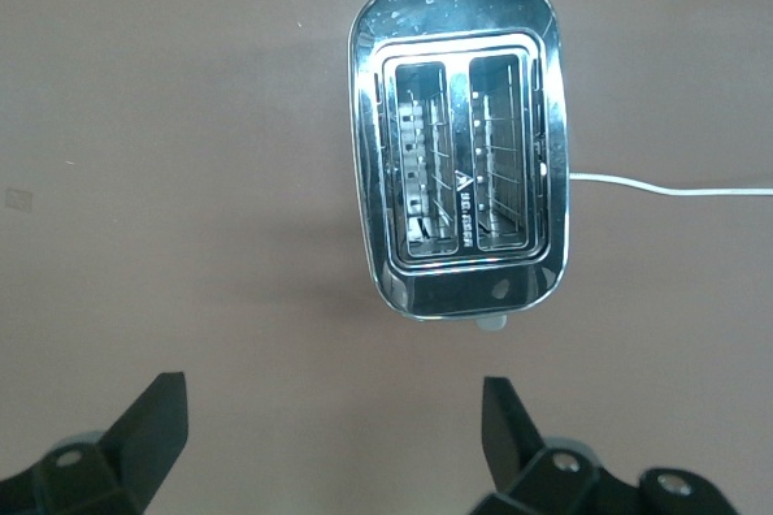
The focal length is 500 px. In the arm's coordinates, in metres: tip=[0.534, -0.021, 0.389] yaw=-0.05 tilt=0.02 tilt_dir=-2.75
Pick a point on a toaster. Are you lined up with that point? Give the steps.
Toaster: pixel (460, 185)
Where the gripper would land: (365, 214)
Error right in the picture ≈ 0.074 m
Error up in the picture ≈ 0.047 m
Picture right, in the arm's axes = (cos(yaw), sin(yaw)) = (cos(-0.05), sin(-0.05)) = (0.999, -0.050)
Picture up, in the arm's axes = (-sin(yaw), cos(yaw)) = (0.050, 0.999)
Move = error right · picture right + error up · picture up = 0.074 · (0.999, -0.050) + 0.047 · (0.050, 0.999) = (0.076, 0.043) m
Target = tip + move = (0.534, -0.021) + (0.076, 0.043) = (0.610, 0.022) m
Length of the move = √(0.076² + 0.043²) = 0.087 m
Lined up (within 0.02 m)? 0.087 ≥ 0.02, so no
